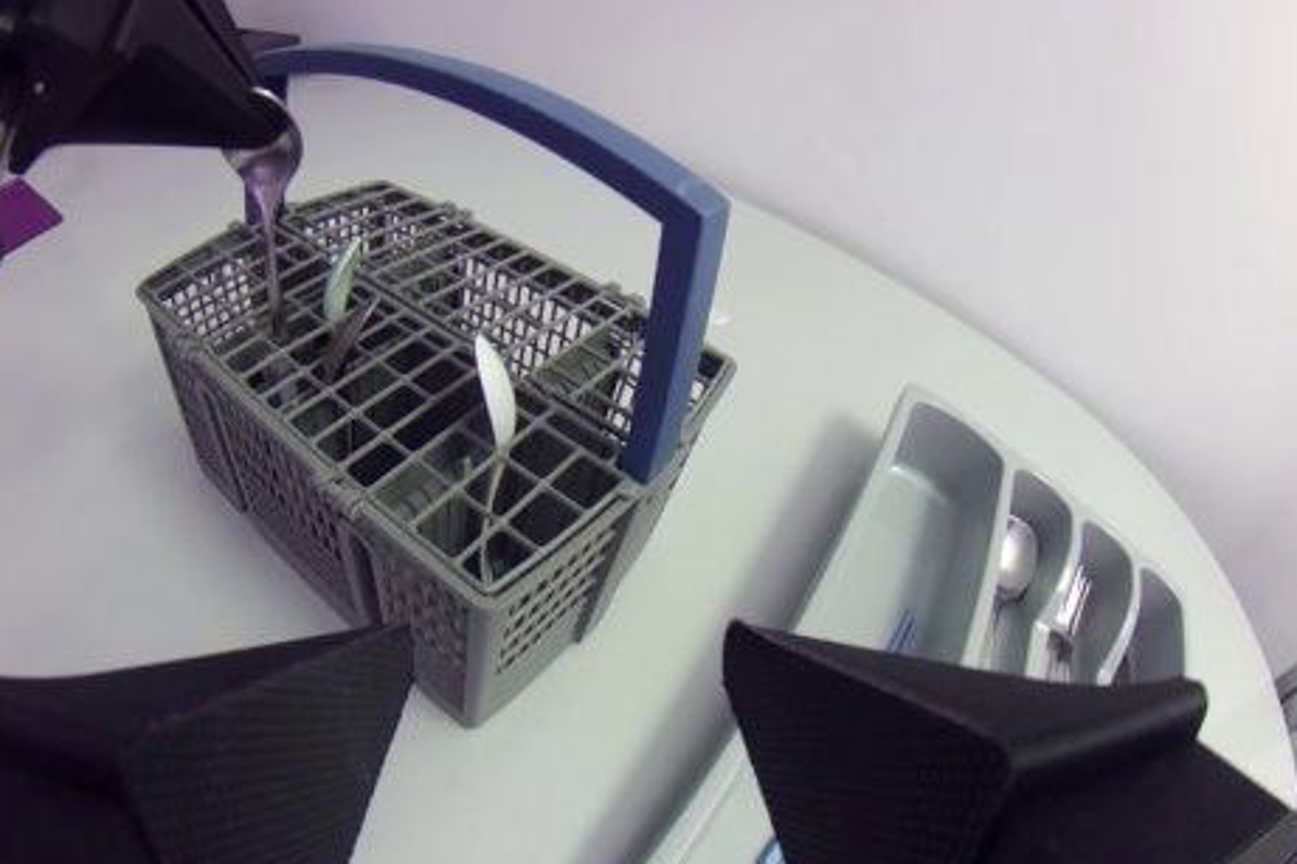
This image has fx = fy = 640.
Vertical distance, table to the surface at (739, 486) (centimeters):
0.0
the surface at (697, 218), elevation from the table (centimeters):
20.6
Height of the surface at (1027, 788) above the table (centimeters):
22.4
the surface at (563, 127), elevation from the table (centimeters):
21.4
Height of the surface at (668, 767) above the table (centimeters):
0.0
